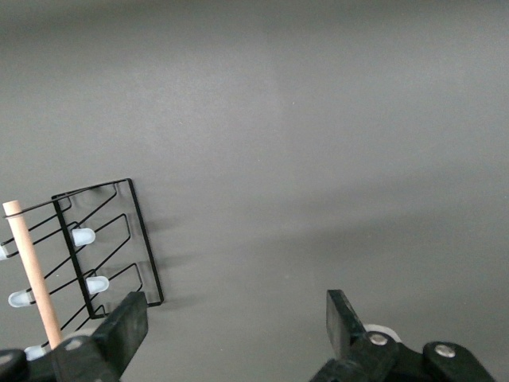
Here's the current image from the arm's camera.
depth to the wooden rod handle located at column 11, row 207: 324 mm
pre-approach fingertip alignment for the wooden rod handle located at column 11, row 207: 251 mm left / 34 mm up
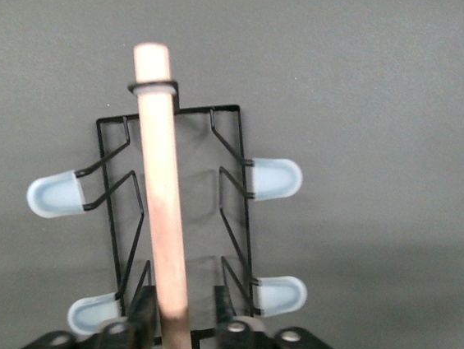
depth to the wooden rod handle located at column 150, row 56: 126 mm
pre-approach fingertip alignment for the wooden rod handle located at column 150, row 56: 11 mm left / 121 mm up
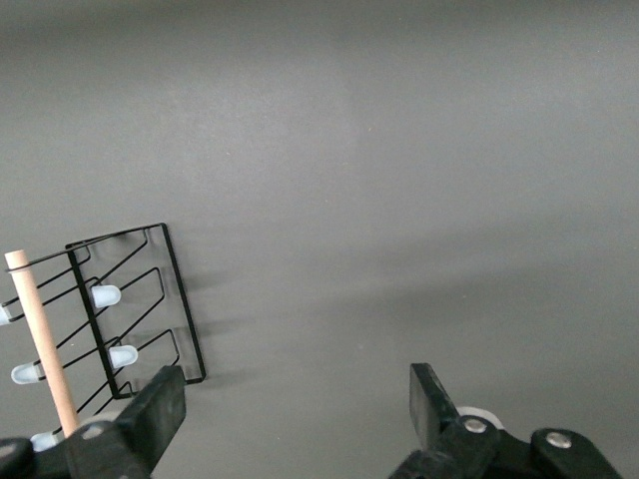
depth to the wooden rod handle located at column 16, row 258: 315 mm
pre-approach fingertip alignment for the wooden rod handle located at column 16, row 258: 241 mm left / 36 mm up
